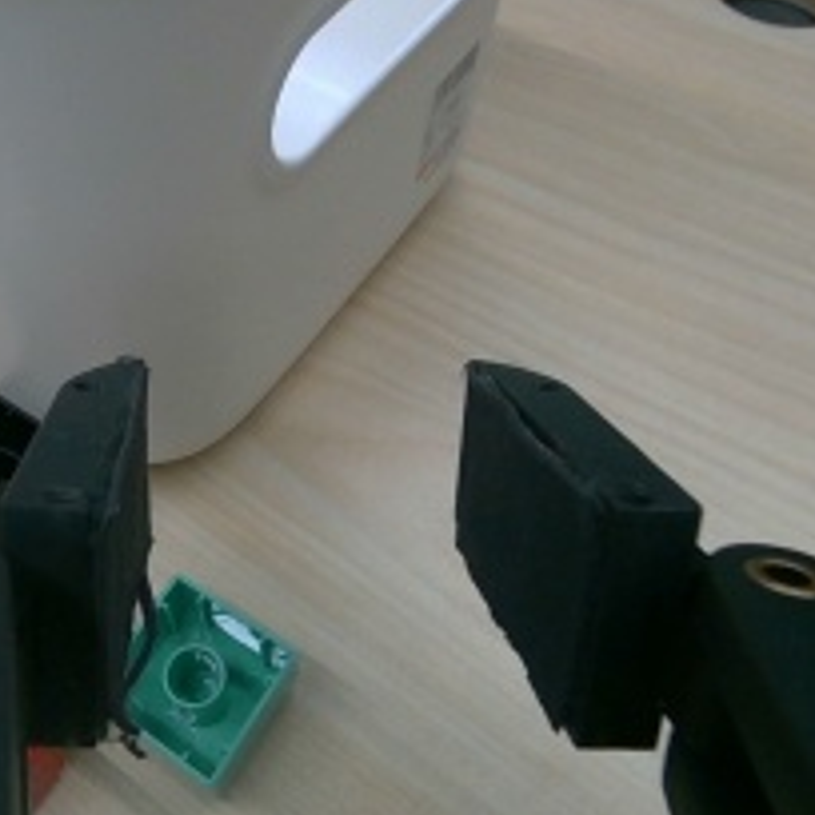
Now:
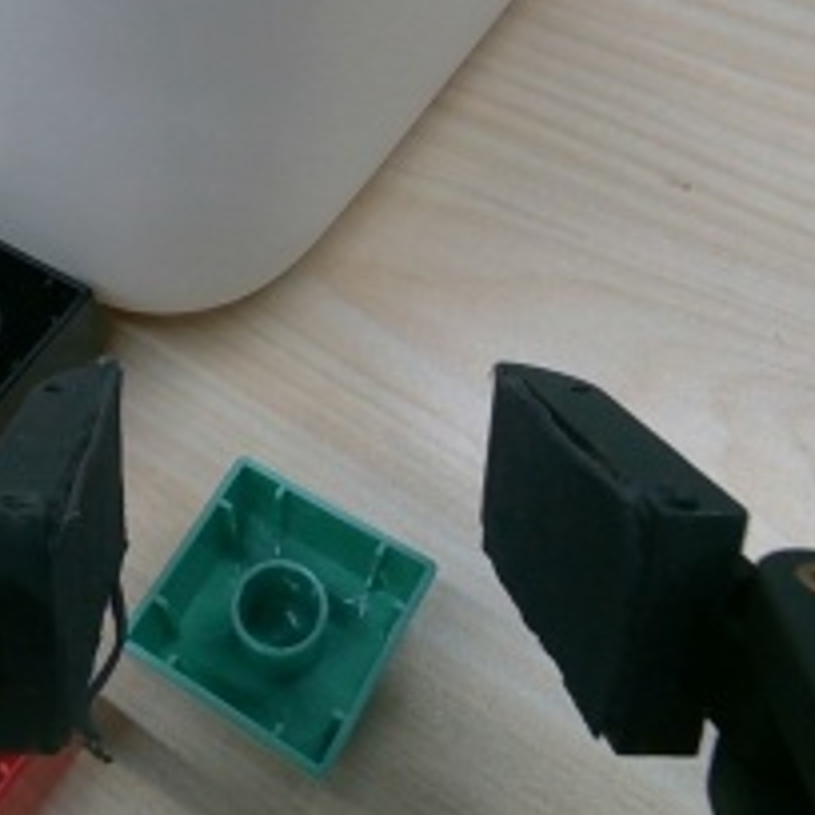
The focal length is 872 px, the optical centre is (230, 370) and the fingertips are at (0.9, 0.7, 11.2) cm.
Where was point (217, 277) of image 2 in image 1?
[183, 428]
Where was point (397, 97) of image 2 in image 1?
[321, 284]
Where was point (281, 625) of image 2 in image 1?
[201, 687]
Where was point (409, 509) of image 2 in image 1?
[300, 609]
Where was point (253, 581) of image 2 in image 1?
[179, 657]
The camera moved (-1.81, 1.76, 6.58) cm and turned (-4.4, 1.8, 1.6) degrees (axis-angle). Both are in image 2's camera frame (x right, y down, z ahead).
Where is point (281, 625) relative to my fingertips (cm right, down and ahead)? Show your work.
Same point in image 1: (201, 687)
Lens distortion: small
Corrected for the turn = (201, 687) rotated by (4.4, -1.8, -1.6) degrees = (182, 615)
Shift in x = 182 - 281 = -99 px
Pixels from centre = 182 - 230 = -48 px
Depth = (focal length * move right - pixels from centre * move ahead) / shift = (872 * (-1.81) - (-48) * 6.58) / (-99) = (-1578.32 - (-315.84)) / (-99) = -1262.48 / (-99) = 12.8 cm
Right of the camera = (x - centre x) * depth / focal length = (281 - 230) * 12.8 / 872 = 0.7 cm
Down from the camera = (y - centre y) * depth / focal length = (625 - 370) * 12.8 / 872 = 3.7 cm
From the fingertips = (right, down, depth) - fingertips = (0.7, 3.7, 12.8) - (0.9, 0.7, 11.2) = (-0.2, 3.0, 1.6) cm
Between the fingers? no
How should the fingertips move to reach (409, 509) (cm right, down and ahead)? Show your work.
Same point in image 1: (300, 609)
Lens distortion: small
Corrected for the turn = (300, 609) rotated by (4.4, -1.8, -1.6) degrees = (277, 536)
Shift in x = 277 - 409 = -132 px
Pixels from centre = 277 - 230 = 47 px
Depth = (focal length * move right - pixels from centre * move ahead) / shift = (872 * (-1.81) - 47 * 6.58) / (-132) = (-1578.32 - 309.26) / (-132) = -1887.58 / (-132) = 14.3 cm
Right of the camera = (x - centre x) * depth / focal length = (409 - 230) * 14.3 / 872 = 2.9 cm
Down from the camera = (y - centre y) * depth / focal length = (509 - 370) * 14.3 / 872 = 2.3 cm
From the fingertips = (right, down, depth) - fingertips = (2.9, 2.3, 14.3) - (0.9, 0.7, 11.2) = (2.0, 1.6, 3.1) cm
Between the fingers? no
